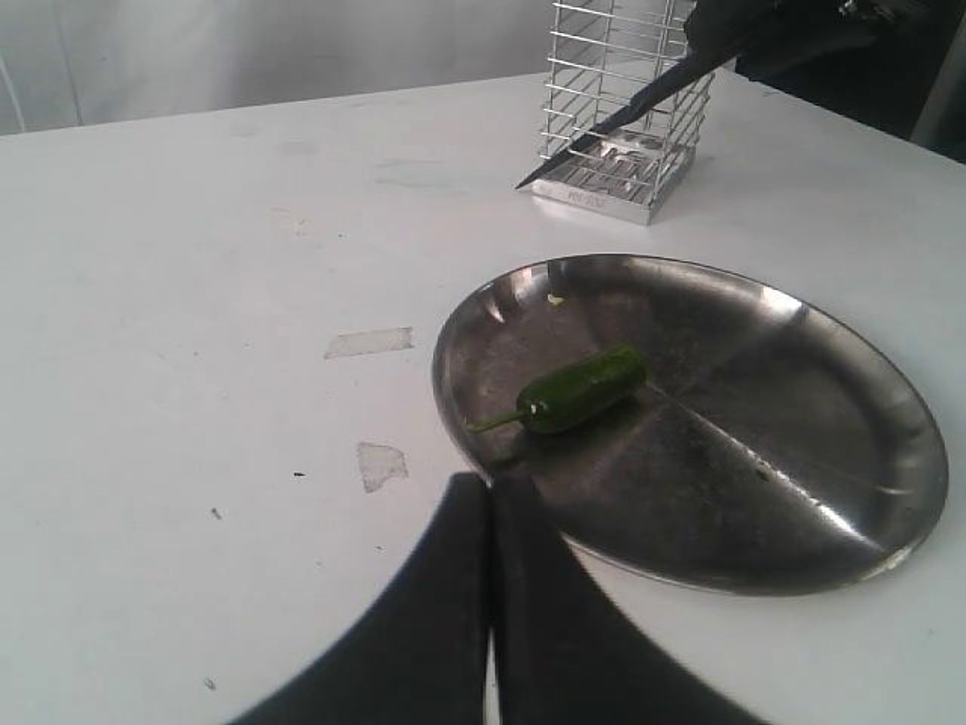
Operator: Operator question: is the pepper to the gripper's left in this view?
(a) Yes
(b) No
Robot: b
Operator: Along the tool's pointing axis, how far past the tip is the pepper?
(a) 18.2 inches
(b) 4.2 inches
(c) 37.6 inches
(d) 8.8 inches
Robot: d
